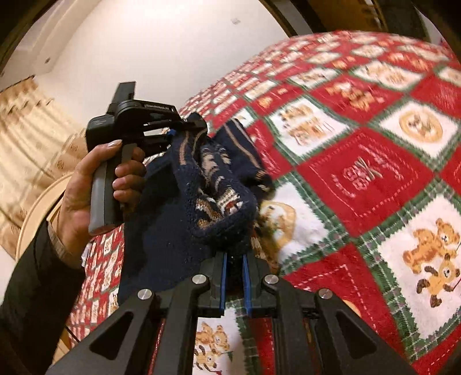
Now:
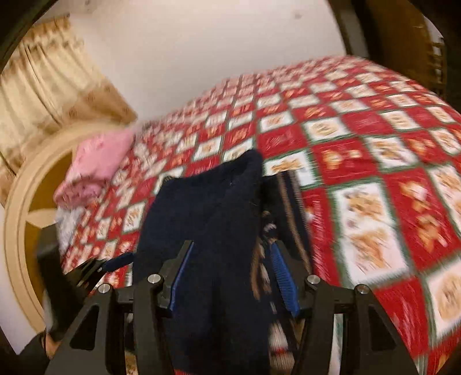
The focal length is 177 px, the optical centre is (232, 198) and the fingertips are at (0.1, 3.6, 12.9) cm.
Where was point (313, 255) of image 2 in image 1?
[261, 158]
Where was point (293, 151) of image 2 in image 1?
[237, 112]
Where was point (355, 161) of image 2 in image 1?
[284, 94]
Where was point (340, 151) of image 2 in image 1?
[272, 94]
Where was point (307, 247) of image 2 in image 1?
[255, 154]
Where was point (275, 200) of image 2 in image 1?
[224, 138]
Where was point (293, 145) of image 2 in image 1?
[237, 109]
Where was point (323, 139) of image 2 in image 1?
[258, 95]
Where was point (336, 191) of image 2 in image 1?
[271, 116]
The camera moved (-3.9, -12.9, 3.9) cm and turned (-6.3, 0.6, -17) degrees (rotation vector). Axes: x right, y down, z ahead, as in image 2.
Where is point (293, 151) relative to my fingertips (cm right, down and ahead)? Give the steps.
Match in image 1: (237, 112)
Lens distortion: too large to triangulate
Depth by eye ≈ 29.0 cm
Right of the camera ≈ 10.7 cm
Down from the camera ≈ -8.2 cm
From the fingertips = (right, down, depth) − fingertips = (10.7, -8.2, 29.0) − (0.1, 3.6, 12.9) = (10.6, -11.8, 16.1) cm
Is that point where the fingertips would close? no
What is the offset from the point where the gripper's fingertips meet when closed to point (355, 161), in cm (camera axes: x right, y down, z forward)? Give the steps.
Match in image 1: (284, 94)
Lens distortion: too large to triangulate
Depth by eye ≈ 21.9 cm
Right of the camera ≈ 18.9 cm
Down from the camera ≈ -5.6 cm
From the fingertips = (right, down, depth) − fingertips = (18.9, -5.6, 21.9) − (0.1, 3.6, 12.9) = (18.8, -9.2, 9.0) cm
Is that point where the fingertips would close? no
